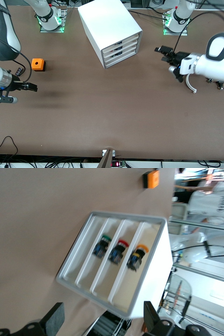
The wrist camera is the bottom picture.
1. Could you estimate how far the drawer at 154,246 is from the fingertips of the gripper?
9.2 inches
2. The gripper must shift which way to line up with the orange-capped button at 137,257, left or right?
right
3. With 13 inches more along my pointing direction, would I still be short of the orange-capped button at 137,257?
no
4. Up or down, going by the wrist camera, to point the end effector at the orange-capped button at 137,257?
up
